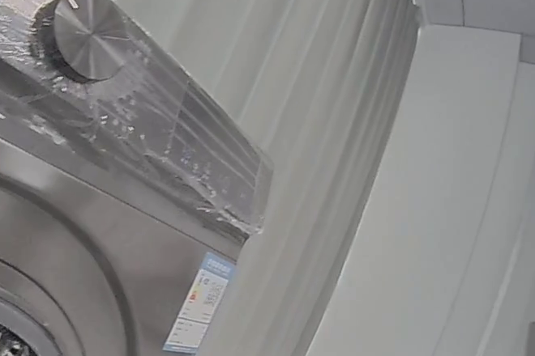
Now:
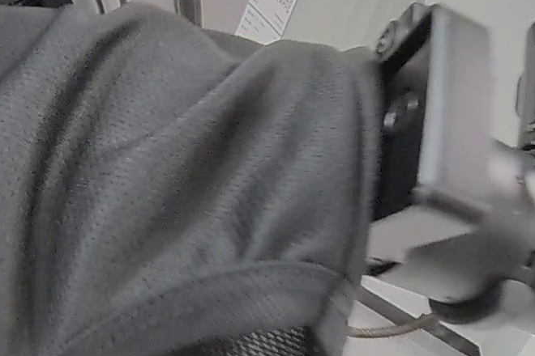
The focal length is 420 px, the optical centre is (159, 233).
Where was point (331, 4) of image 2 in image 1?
[290, 182]
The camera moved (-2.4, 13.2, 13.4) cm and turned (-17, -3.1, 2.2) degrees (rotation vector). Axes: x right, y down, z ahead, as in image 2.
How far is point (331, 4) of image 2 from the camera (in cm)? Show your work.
Match in image 1: (290, 182)
Lens distortion: too large to triangulate
Depth ≈ 132.1 cm
